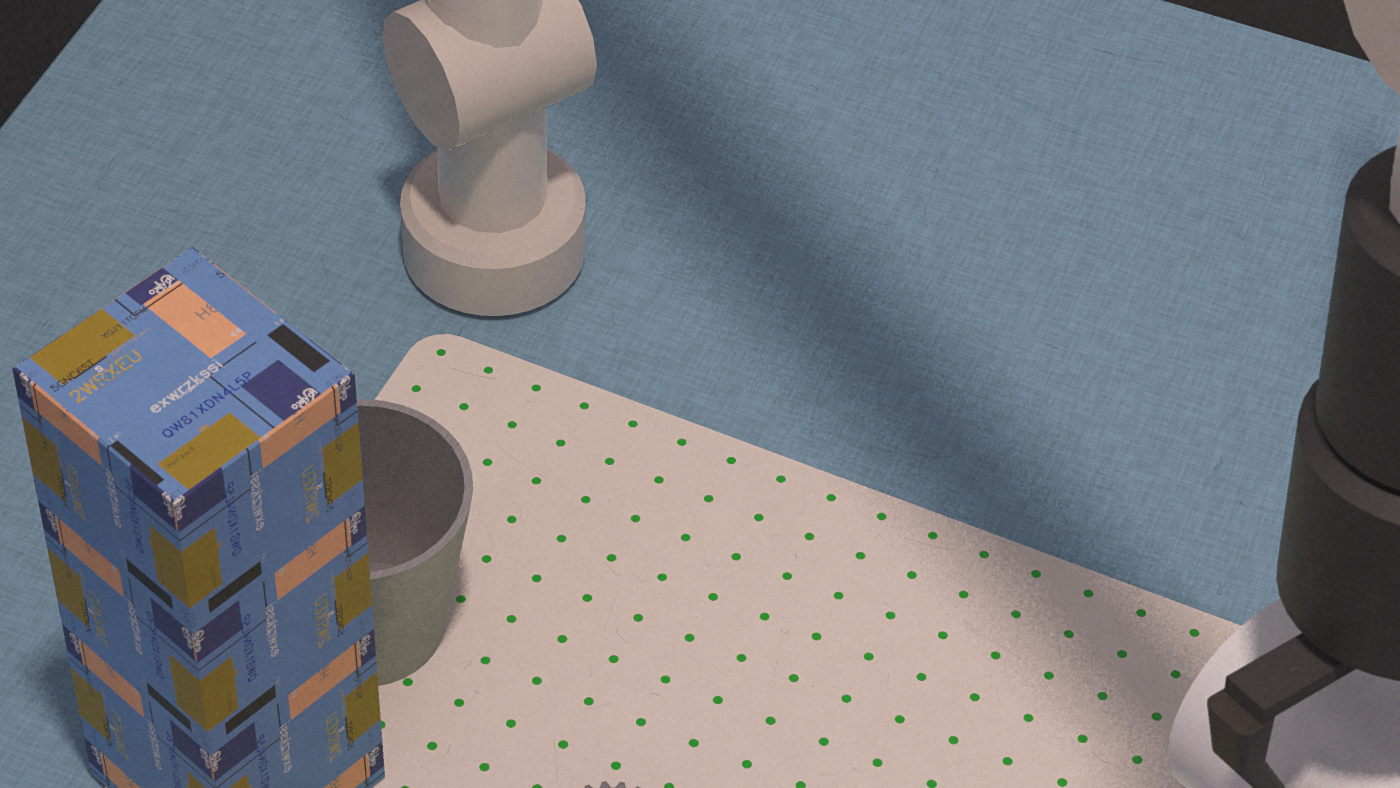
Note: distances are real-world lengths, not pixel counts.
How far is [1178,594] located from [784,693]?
0.506 feet

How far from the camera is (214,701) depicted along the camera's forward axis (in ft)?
3.386

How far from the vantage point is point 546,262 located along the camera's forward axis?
1277 mm

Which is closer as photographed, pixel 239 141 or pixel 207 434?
pixel 207 434

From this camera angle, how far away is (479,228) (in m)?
1.275

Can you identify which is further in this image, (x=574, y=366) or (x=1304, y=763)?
(x=574, y=366)

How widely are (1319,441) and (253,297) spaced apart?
0.346m

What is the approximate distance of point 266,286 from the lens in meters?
1.302

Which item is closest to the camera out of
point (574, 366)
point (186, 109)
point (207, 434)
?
point (207, 434)

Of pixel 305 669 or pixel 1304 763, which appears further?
pixel 305 669

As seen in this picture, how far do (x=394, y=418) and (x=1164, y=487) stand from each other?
0.297 m

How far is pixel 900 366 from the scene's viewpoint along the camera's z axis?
1284 mm

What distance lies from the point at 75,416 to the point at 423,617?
8.24 inches

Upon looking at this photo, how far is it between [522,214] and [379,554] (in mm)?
153

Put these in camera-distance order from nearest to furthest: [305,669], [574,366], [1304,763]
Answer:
[1304,763] < [305,669] < [574,366]

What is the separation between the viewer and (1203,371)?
1287 millimetres

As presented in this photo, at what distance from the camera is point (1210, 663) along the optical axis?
0.911m

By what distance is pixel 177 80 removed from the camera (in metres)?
1.375

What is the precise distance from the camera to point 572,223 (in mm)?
1283

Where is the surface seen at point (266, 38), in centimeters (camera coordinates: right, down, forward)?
(-18.3, -15.0, 139.3)

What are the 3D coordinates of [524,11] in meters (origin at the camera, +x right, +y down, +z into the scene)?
(-0.064, -0.139, 1.200)

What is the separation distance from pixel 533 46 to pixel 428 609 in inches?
8.44

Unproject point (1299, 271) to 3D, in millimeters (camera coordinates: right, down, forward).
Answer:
(240, -49, 1324)
